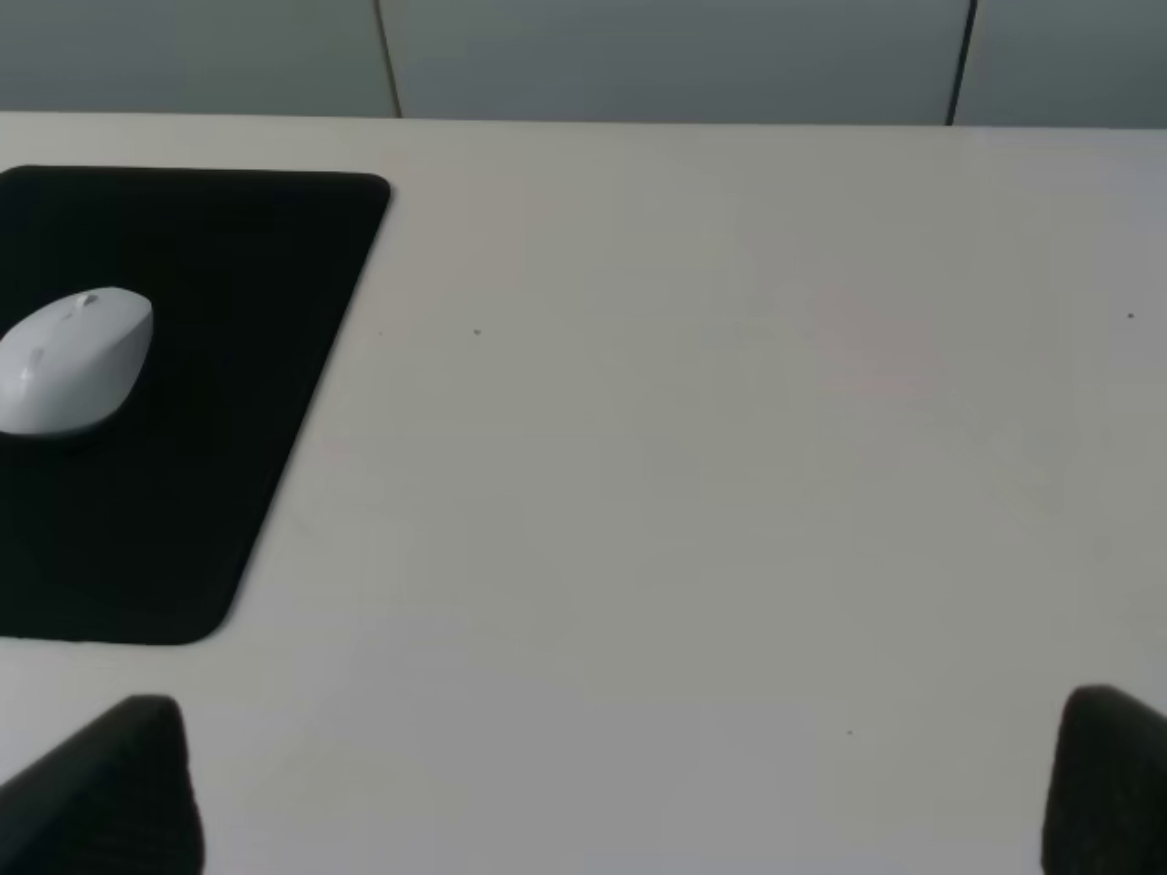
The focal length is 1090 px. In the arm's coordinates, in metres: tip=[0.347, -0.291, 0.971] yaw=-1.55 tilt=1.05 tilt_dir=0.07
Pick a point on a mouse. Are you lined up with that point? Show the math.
Mouse: pixel (70, 356)
Spot straight below the gripper: below the image
Offset right in the image ~ -0.252 m
Offset up in the image ~ 0.286 m
Image right, in the arm's axes = (cos(yaw), sin(yaw)) = (cos(-1.55), sin(-1.55)) = (0.021, -1.000)
Image up, in the arm's axes = (-sin(yaw), cos(yaw)) = (1.000, 0.021)
Move = offset right * image right + offset up * image up = -0.252 * (0.021, -1.000) + 0.286 * (1.000, 0.021) = (0.281, 0.258) m
Target = tip + move = (0.347, -0.291) + (0.281, 0.258) = (0.628, -0.033) m
Length of the move = sqrt(0.281**2 + 0.258**2) = 0.381 m
Lined up (within 0.02 m)? 0.381 >= 0.02, so no
